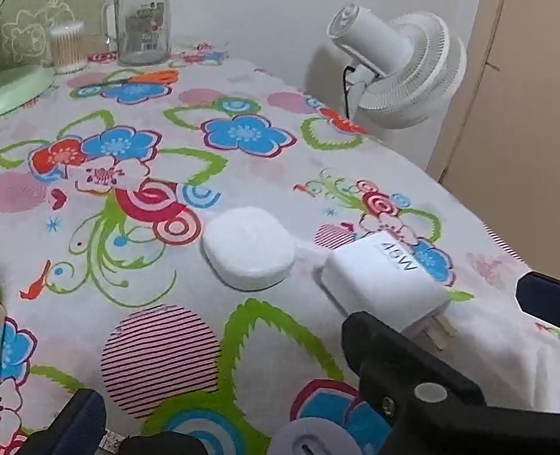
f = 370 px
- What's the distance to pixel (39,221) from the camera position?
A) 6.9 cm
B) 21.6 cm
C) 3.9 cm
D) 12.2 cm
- B
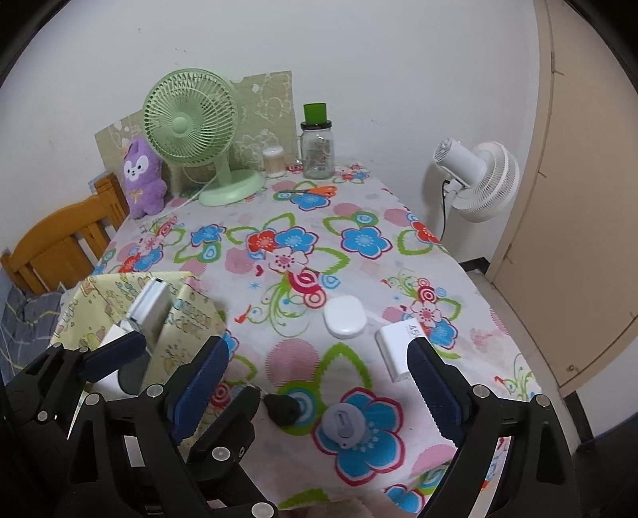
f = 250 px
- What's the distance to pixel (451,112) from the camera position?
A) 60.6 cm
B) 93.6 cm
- A
